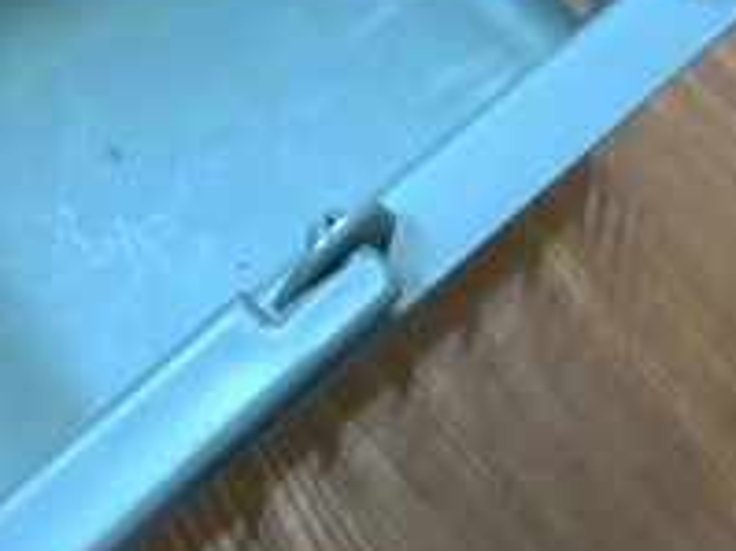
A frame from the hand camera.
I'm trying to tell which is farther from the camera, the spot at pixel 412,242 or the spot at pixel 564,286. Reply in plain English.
That would be the spot at pixel 564,286.

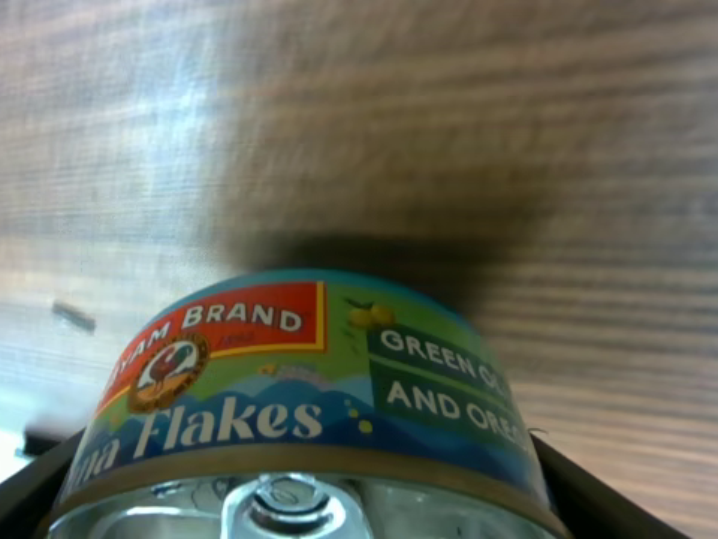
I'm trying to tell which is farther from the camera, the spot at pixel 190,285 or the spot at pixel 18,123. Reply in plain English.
That would be the spot at pixel 190,285.

